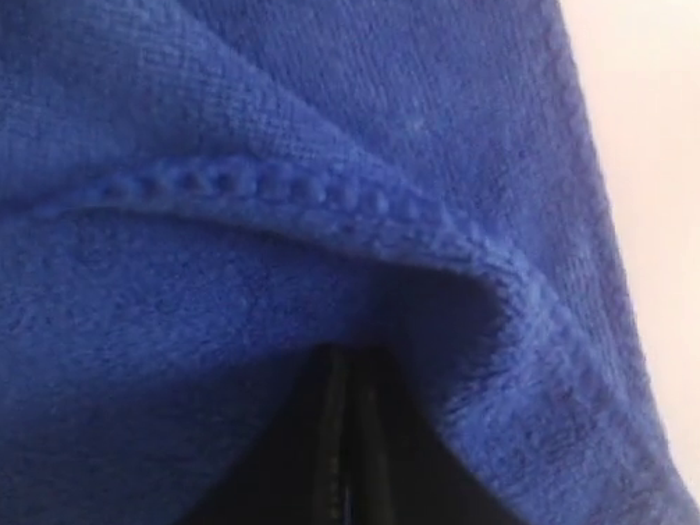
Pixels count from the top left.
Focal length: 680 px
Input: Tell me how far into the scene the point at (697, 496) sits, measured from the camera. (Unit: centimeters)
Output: Estimated at 15 centimeters.
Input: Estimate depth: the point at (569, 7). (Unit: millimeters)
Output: Looks like 106 millimeters.
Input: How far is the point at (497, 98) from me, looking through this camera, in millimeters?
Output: About 107 millimeters from the camera.
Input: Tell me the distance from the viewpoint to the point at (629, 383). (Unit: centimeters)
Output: Looks like 13 centimeters.
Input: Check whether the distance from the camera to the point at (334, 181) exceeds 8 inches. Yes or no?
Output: no
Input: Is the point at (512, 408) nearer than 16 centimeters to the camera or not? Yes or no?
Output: yes
